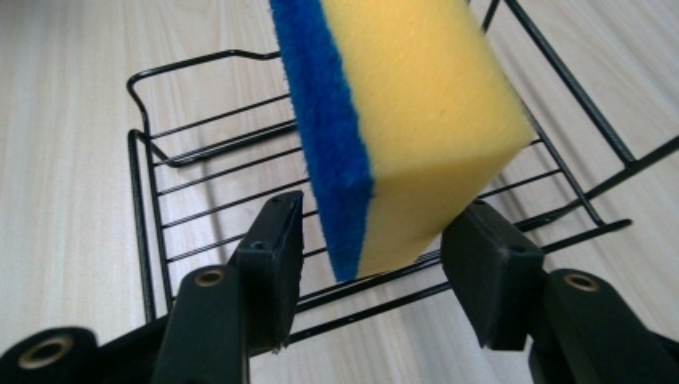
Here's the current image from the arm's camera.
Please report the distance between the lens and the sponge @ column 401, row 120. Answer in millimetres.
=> 55 millimeters.
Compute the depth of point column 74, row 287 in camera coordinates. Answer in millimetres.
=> 193 millimeters.
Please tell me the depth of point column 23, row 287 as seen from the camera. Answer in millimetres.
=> 194 millimeters.
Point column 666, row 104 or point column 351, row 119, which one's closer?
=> Point column 351, row 119.
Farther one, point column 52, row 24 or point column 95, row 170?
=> Point column 52, row 24.
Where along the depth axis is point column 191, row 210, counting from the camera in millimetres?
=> 206 millimeters.
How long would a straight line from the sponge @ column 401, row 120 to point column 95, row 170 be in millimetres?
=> 235 millimeters.
